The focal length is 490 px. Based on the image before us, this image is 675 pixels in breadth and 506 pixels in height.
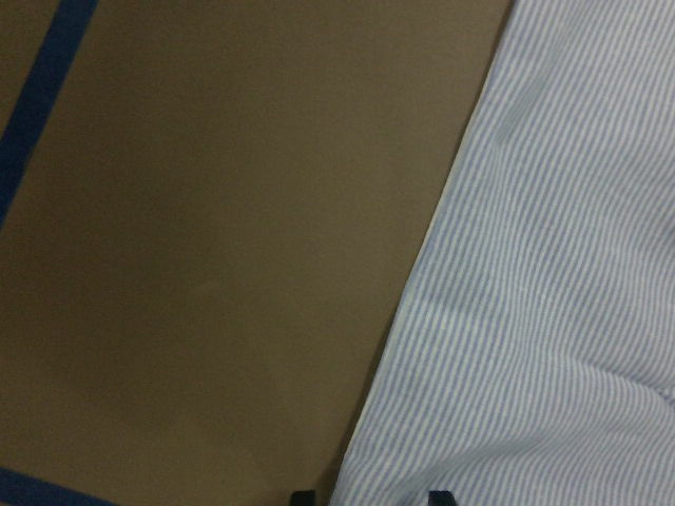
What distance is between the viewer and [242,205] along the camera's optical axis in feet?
0.513

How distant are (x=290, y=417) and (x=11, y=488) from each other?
0.086 metres

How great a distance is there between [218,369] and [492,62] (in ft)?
0.448

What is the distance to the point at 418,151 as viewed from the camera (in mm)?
164

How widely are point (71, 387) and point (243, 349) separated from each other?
53mm

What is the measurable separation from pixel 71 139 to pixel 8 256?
0.040 meters

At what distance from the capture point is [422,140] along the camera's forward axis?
0.538ft

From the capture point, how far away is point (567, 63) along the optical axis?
172 millimetres

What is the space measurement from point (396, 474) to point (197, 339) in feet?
0.248

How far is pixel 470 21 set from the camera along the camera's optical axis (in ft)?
0.546

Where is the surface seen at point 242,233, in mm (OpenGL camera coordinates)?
(-31, 7, -156)

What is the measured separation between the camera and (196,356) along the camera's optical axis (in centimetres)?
15.5

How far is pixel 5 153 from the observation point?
5.79 inches

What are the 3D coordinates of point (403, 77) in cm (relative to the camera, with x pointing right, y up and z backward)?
(2.2, 5.9, -16.3)

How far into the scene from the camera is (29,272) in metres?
0.148

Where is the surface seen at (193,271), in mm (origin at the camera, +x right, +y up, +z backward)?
(-45, -5, -154)

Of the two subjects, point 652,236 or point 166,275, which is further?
point 652,236

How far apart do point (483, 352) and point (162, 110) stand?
0.128m

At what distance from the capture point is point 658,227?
17.5cm

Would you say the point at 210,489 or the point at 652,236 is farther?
the point at 652,236
